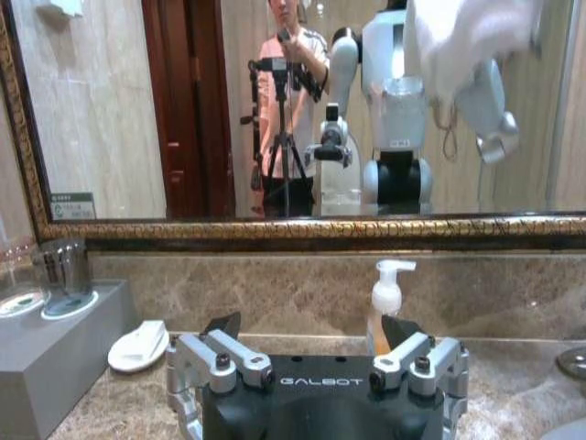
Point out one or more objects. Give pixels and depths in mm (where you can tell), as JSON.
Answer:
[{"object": "soap pump bottle", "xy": [385, 307]}, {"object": "white soap dish", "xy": [137, 344], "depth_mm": 560}]

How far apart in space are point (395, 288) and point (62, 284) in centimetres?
57.4

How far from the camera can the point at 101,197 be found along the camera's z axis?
90.0 centimetres

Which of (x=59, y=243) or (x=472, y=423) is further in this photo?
(x=59, y=243)

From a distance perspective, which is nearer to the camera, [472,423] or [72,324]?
[472,423]

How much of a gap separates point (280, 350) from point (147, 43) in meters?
1.045

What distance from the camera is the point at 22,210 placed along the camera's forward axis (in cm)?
60.6

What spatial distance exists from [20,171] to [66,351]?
30.8 centimetres

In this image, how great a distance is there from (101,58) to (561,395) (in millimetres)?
1247

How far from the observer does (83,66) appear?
852 mm

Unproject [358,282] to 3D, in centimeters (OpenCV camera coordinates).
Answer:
(12.1, 8.5, 56.9)

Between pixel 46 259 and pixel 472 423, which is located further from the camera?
pixel 46 259

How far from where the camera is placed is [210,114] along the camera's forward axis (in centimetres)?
160.4

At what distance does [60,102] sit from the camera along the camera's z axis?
2.556 ft

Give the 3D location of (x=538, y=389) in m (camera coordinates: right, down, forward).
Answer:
(0.383, 0.195, 0.465)

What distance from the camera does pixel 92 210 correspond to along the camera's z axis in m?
0.594

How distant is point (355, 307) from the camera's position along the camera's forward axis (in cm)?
58.0

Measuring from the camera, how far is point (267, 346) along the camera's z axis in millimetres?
581
